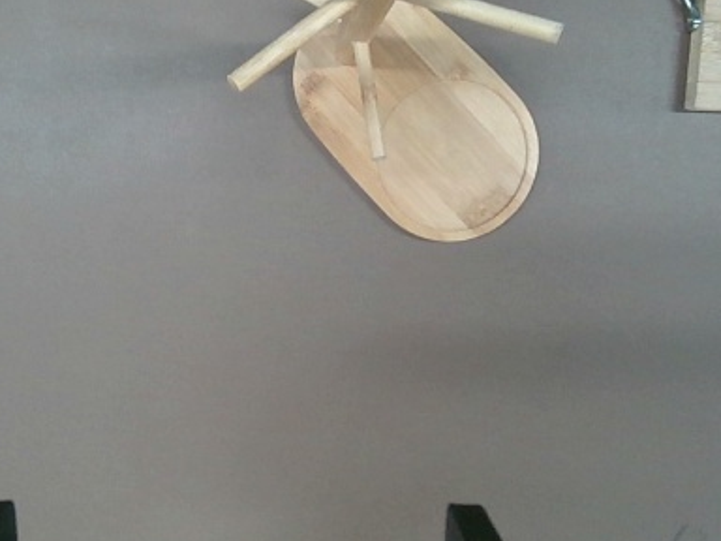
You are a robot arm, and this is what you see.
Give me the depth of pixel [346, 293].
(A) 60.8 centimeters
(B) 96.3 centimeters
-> A
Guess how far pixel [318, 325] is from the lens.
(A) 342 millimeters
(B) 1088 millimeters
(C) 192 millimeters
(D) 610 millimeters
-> D
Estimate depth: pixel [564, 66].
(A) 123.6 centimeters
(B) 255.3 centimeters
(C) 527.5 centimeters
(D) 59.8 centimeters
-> D
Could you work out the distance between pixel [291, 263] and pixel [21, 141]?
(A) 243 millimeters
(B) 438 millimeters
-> A
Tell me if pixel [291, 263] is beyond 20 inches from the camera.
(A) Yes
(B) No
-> A
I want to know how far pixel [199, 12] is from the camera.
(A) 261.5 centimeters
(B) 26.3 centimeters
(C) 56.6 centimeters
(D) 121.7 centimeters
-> C
